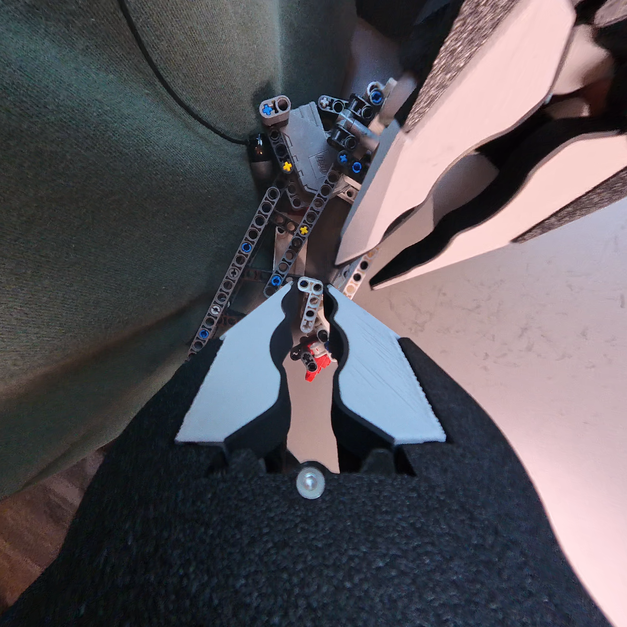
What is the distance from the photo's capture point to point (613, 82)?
0.08m

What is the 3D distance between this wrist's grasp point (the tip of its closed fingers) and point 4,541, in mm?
2365

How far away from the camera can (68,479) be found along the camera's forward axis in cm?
125.8

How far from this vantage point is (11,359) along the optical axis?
0.08 metres

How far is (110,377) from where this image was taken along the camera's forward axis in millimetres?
126

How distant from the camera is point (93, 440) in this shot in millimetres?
140

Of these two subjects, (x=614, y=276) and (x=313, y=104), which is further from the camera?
(x=614, y=276)

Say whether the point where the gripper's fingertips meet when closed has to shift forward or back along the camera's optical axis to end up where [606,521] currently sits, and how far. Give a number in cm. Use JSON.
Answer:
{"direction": "forward", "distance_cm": 2.1}

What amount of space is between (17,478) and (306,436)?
164mm

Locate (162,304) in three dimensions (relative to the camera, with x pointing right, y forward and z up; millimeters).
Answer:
(-74, 128, 4)

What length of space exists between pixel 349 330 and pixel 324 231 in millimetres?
124

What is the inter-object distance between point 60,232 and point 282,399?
86 millimetres

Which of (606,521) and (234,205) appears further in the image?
(606,521)

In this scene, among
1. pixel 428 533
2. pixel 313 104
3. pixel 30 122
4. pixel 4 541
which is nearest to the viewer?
pixel 428 533

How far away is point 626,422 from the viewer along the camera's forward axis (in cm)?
16.9

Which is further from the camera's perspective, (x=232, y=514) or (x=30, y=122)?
(x=30, y=122)

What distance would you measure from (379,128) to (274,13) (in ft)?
0.23

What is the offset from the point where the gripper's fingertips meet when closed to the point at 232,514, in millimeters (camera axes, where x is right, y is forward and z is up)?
(-15, -105, -51)

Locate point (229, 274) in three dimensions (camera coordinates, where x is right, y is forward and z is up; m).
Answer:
(-0.047, 0.148, 0.022)

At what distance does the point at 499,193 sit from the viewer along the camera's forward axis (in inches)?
4.11

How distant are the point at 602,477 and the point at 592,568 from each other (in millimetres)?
63

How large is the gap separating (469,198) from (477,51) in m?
0.07

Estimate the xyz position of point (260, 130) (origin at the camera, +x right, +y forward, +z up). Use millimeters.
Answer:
(-29, 143, 99)

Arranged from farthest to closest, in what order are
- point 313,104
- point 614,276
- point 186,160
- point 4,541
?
point 4,541
point 614,276
point 313,104
point 186,160

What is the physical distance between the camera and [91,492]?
0.05 m

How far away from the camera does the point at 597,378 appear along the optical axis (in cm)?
17.1

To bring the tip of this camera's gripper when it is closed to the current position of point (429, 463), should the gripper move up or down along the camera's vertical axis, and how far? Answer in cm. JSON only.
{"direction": "down", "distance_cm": 4.8}
